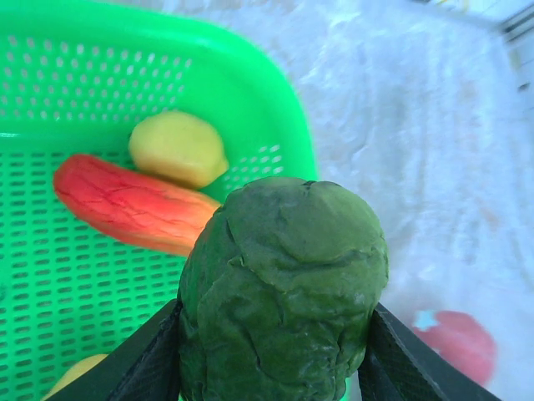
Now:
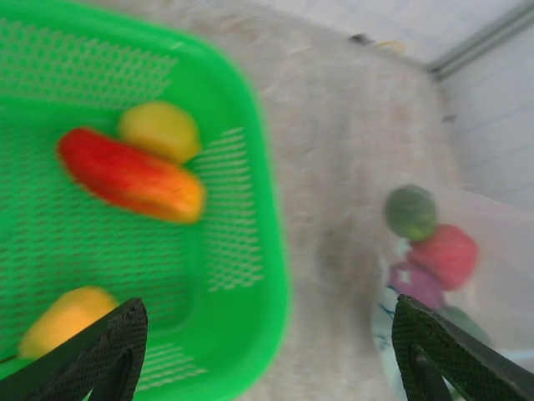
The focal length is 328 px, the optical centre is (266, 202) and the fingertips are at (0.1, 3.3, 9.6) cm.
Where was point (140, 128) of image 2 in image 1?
[153, 150]
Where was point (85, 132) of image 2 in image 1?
[86, 161]
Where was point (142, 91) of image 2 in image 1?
[153, 100]
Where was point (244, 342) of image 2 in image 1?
out of view
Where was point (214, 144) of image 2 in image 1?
[241, 161]
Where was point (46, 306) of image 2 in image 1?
[54, 373]
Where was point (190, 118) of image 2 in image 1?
[213, 131]
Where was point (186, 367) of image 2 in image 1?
out of view
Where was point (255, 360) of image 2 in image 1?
out of view
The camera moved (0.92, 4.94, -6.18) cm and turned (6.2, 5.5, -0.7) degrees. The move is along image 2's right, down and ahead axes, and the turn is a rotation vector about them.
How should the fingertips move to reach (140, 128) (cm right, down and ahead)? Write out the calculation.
In image 1: (153, 150)
Lens distortion: small
Without the rotation = (153, 150) rotated by (-6.2, -5.5, 0.7) degrees = (118, 183)
Parallax in y = 183 − 128 = 55 px
Pixels from centre = 183 − 202 = -19 px
Depth = (focal length × move down − pixels from centre × move ahead) ÷ parallax = (328 × 4.94 − (-19) × (-6.18)) ÷ 55 = (1620.32 − 117.42) ÷ 55 = 1502.9 ÷ 55 = 27.3 cm
Right of the camera = (x − centre x) × depth ÷ focal length = (140 − 266) × 27.3 ÷ 328 = -10.5 cm
Down from the camera = (y − centre y) × depth ÷ focal length = (128 − 202) × 27.3 ÷ 328 = -6.2 cm
From the fingertips = (right, down, depth) − fingertips = (-10.5, -6.2, 27.3) − (0.1, 3.3, 9.6) = (-10.6, -9.5, 17.7) cm
Between the fingers? no
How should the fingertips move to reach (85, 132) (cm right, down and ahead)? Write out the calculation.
In image 1: (86, 161)
Lens distortion: small
Without the rotation = (86, 161) rotated by (-6.2, -5.5, 0.7) degrees = (45, 193)
Parallax in y = 193 − 132 = 61 px
Pixels from centre = 193 − 202 = -9 px
Depth = (focal length × move down − pixels from centre × move ahead) ÷ parallax = (328 × 4.94 − (-9) × (-6.18)) ÷ 61 = (1620.32 − 55.62) ÷ 61 = 1564.7 ÷ 61 = 25.7 cm
Right of the camera = (x − centre x) × depth ÷ focal length = (85 − 266) × 25.7 ÷ 328 = -14.2 cm
Down from the camera = (y − centre y) × depth ÷ focal length = (132 − 202) × 25.7 ÷ 328 = -5.5 cm
From the fingertips = (right, down, depth) − fingertips = (-14.2, -5.5, 25.7) − (0.1, 3.3, 9.6) = (-14.3, -8.8, 16.1) cm
Between the fingers? no
